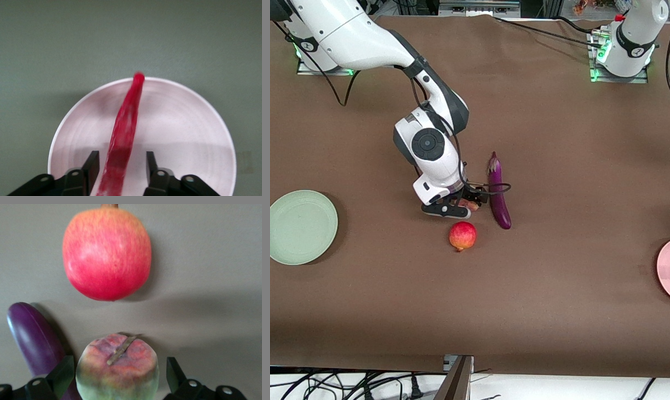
Checking: how far is the point at (201, 340) from my camera right now? Answer: roughly 169mm
The red fruit at pixel (107, 253) is how far from the camera? Answer: roughly 106mm
Estimate depth: the eggplant at pixel (34, 338). Answer: roughly 174mm
Next: the point at (0, 322) or the point at (220, 214), which is closer to the camera? Answer: the point at (220, 214)
Compute the depth of the point at (17, 289) in camera coordinates. Answer: roughly 206mm
Which is more close to camera, the point at (131, 387) or the point at (232, 357)? Answer: the point at (131, 387)
What depth does the camera see the point at (214, 296) at? Answer: roughly 161mm
